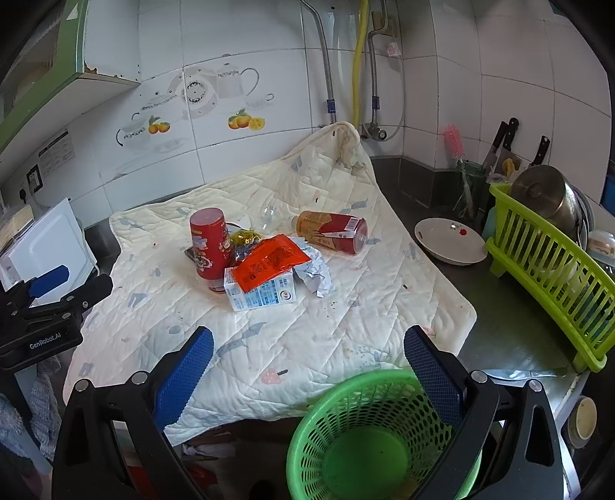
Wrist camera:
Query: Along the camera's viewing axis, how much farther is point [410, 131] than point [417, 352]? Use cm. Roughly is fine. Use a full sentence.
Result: In this image, point [410, 131] is behind point [417, 352] by roughly 54 cm.
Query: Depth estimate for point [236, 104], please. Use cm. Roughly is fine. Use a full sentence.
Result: From the lens, point [236, 104] is about 50 cm away.
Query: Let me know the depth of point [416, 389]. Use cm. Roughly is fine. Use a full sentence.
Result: From the viewpoint of this photo, point [416, 389] is 31 cm away.
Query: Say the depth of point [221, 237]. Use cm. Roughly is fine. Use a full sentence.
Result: Point [221, 237] lies at roughly 35 cm from the camera.
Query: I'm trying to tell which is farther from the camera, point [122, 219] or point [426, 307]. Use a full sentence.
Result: Out of point [122, 219] and point [426, 307], the one further from the camera is point [122, 219].
